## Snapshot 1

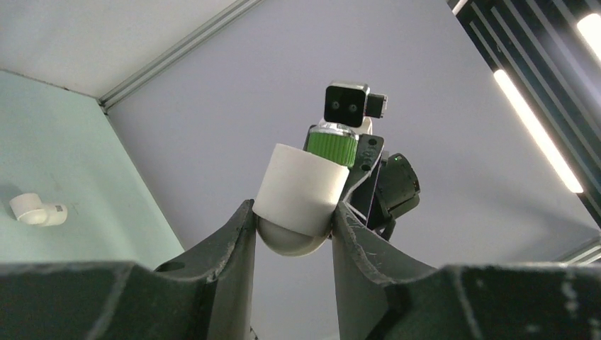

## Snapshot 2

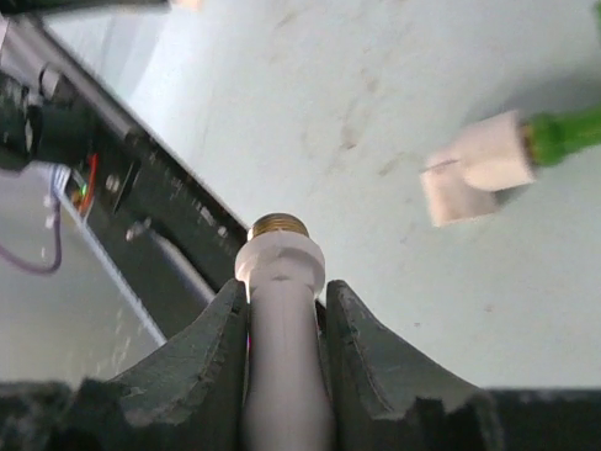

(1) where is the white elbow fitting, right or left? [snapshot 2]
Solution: right
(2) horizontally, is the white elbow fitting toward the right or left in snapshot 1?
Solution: left
